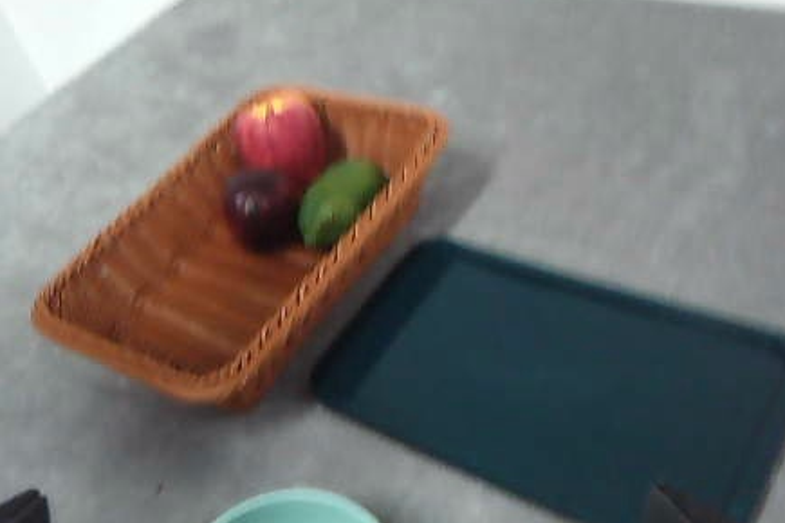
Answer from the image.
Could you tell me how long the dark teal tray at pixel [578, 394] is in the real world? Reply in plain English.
It's 26.6 cm long.
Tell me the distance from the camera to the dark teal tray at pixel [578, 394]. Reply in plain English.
48.2 cm or so.
